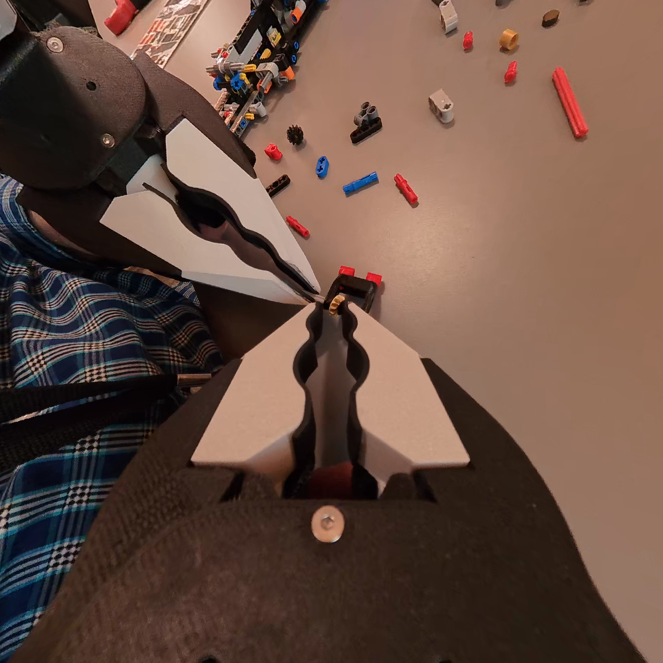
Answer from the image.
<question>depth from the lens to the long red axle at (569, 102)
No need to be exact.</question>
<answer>0.14 meters.</answer>
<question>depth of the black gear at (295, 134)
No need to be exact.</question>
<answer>0.22 meters.</answer>
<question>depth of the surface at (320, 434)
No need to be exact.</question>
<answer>0.15 meters.</answer>
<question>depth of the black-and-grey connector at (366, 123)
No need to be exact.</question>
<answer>0.20 meters.</answer>
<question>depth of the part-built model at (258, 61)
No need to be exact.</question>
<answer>0.26 meters.</answer>
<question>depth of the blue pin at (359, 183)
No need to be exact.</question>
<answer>0.19 meters.</answer>
